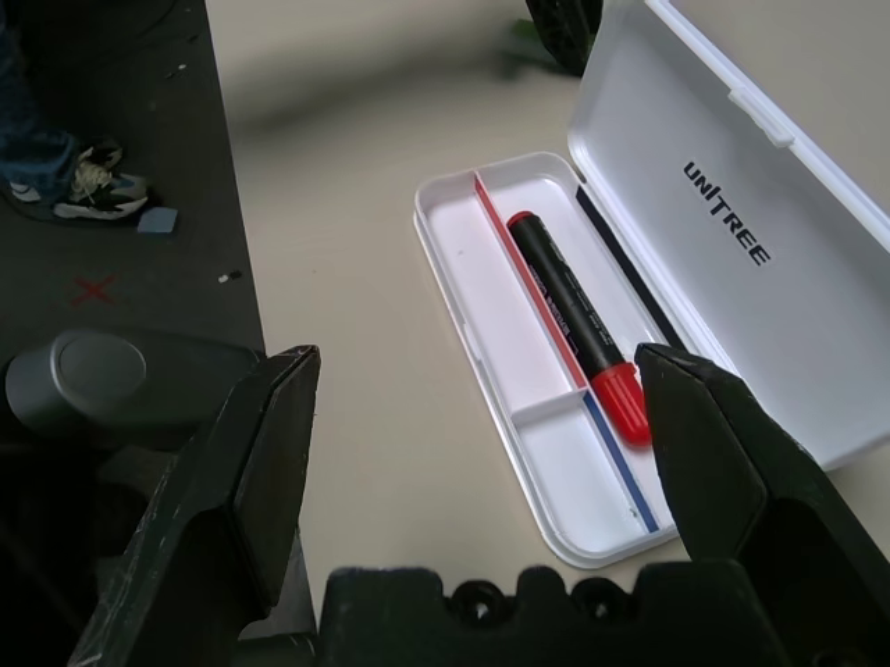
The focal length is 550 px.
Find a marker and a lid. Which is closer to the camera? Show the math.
Marker: pixel (609, 374), depth ≈ 22.3 cm
Lid: pixel (755, 242), depth ≈ 19.6 cm
Depths: 19.6 < 22.3
Closer to the camera: lid
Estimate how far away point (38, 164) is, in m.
1.129
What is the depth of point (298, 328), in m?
0.256
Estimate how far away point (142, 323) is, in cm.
109.2
